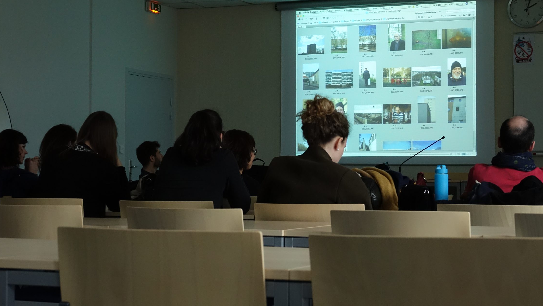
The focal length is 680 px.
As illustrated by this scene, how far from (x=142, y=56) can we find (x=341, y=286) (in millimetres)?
7530

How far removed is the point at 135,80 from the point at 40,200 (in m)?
5.51

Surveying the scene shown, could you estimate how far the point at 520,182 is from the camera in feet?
9.19

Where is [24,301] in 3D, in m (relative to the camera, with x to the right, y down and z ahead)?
(-0.66, 0.39, 1.81)

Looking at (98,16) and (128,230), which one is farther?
(98,16)

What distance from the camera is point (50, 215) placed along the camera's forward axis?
2298 millimetres

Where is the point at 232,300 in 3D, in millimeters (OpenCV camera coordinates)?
(-65, 246, 1150)

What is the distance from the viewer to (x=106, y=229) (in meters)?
1.15

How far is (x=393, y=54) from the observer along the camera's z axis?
791 cm

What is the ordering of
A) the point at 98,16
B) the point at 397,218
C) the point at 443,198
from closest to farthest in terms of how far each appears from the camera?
the point at 397,218 < the point at 443,198 < the point at 98,16

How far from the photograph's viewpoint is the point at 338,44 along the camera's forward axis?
8.09 meters

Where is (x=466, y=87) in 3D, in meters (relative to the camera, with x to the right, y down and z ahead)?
(2.17, -0.73, 7.66)

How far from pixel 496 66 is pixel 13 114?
5109mm

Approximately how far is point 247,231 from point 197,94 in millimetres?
7828

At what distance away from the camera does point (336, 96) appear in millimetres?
8144

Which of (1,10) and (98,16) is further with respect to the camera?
(98,16)

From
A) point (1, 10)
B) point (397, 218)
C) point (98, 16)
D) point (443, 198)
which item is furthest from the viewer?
point (98, 16)

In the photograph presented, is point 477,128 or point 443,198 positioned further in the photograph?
point 477,128

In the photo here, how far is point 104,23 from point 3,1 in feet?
4.67

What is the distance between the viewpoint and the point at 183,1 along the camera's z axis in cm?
835

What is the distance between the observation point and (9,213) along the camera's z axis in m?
2.33

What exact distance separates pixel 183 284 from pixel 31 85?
6032mm

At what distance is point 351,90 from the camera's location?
26.5ft
